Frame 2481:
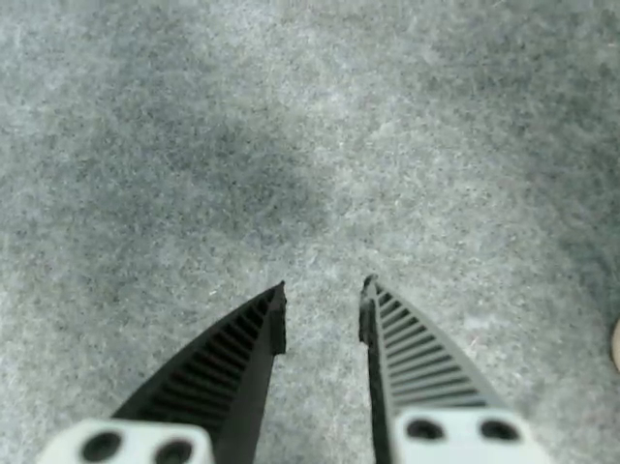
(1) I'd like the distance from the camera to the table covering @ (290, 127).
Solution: 6.7 inches, roughly.
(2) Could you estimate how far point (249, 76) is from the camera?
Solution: About 6.8 inches.
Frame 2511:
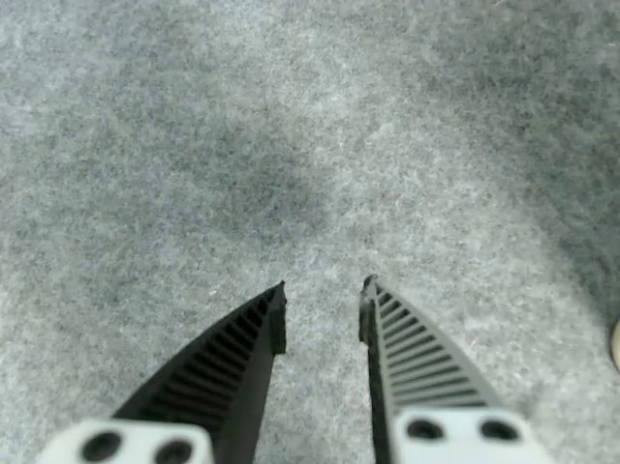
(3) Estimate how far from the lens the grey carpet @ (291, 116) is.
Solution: Depth: 6.7 inches.
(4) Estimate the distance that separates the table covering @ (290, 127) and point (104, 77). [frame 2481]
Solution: Roughly 3.1 inches in a straight line.
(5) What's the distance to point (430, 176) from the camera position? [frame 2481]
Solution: About 6.4 inches from the camera.
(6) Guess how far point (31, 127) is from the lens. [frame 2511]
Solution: It's about 7.1 inches away.
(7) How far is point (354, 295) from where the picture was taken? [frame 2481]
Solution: It's 6.5 inches away.
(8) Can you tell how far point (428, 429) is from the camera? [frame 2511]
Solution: Looks like 2.8 inches.
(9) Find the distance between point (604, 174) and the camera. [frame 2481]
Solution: Around 6.2 inches.
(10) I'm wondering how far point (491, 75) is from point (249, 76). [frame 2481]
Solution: Just about 3.6 inches.
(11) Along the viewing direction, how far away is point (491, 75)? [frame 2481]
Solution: It's 6.4 inches away.
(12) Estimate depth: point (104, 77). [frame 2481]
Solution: 7.0 inches.
